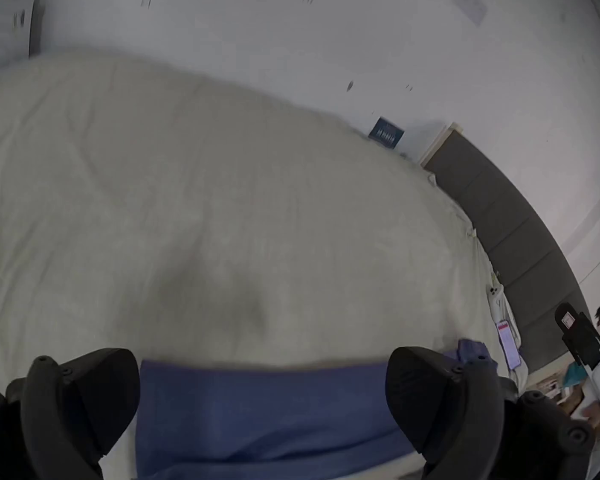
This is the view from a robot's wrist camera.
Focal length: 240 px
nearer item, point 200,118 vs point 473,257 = Point 200,118.
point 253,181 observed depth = 410 mm.
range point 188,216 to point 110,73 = 660 mm.
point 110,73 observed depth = 460 mm.
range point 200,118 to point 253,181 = 232 mm.
